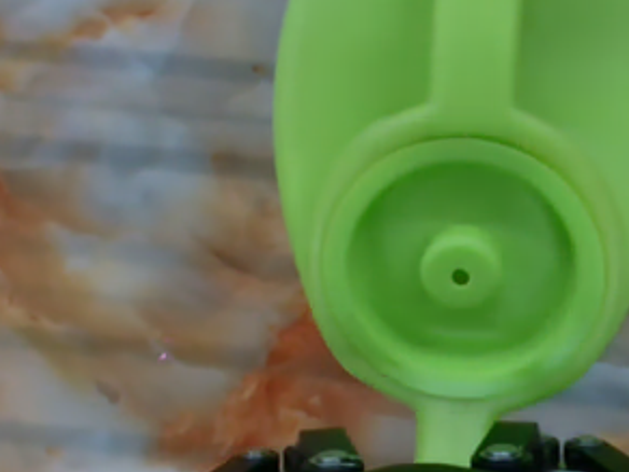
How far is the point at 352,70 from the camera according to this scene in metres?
0.258

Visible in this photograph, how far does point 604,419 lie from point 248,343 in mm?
150

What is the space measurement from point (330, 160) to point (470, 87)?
0.052 meters

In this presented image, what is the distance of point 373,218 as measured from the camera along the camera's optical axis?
0.242 m

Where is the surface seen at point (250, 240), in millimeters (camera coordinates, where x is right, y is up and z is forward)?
(-26, -2, 412)

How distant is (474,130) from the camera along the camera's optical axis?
223mm

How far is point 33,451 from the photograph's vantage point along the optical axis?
0.431m

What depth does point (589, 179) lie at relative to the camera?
0.224 meters

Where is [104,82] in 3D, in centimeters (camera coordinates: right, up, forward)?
(-8.8, 6.5, 42.1)

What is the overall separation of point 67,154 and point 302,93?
18.8 centimetres

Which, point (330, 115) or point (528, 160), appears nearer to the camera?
point (528, 160)

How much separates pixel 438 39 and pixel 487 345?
0.080 m

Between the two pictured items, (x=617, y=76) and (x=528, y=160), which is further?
(x=617, y=76)

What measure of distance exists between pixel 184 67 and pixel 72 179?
0.067m

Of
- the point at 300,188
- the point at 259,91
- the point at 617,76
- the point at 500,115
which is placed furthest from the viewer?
the point at 259,91

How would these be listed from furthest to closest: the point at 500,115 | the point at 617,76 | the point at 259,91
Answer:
the point at 259,91 → the point at 617,76 → the point at 500,115

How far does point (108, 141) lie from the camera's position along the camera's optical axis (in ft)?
1.382

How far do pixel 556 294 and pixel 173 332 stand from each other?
8.53 inches

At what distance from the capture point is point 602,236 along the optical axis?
0.749 feet

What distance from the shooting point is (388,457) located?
1.335 feet

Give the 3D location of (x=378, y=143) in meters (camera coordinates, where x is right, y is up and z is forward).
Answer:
(0.015, 0.022, 0.231)

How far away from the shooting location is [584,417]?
0.393 meters

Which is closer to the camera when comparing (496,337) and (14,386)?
(496,337)
